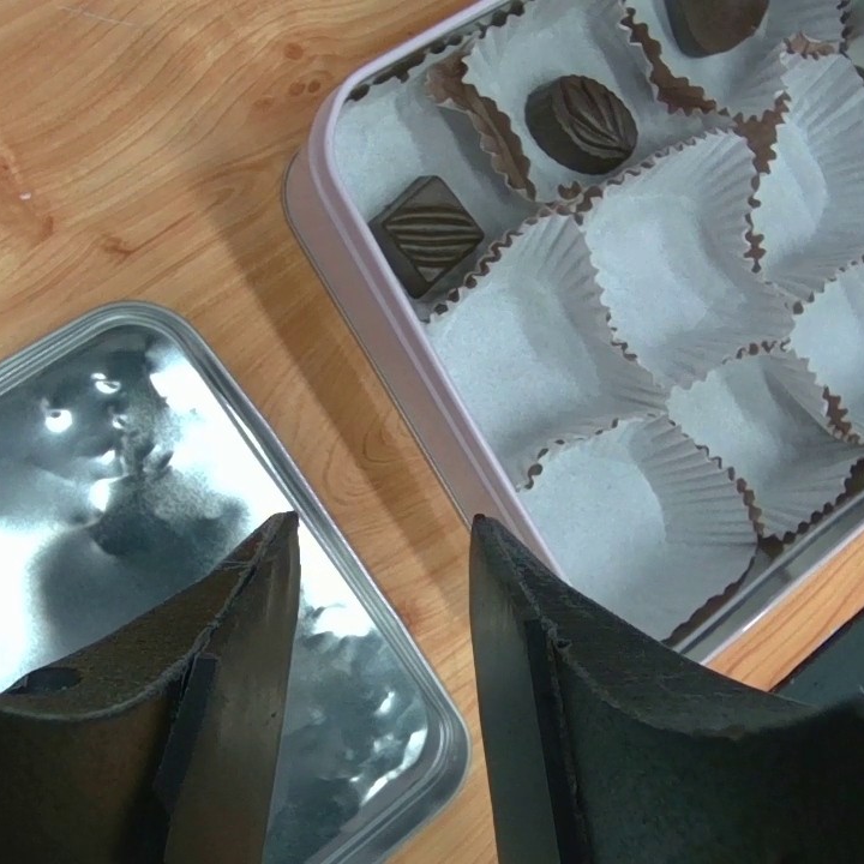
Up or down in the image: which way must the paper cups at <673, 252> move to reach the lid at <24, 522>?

down

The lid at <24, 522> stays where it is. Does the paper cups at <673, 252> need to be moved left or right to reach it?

left

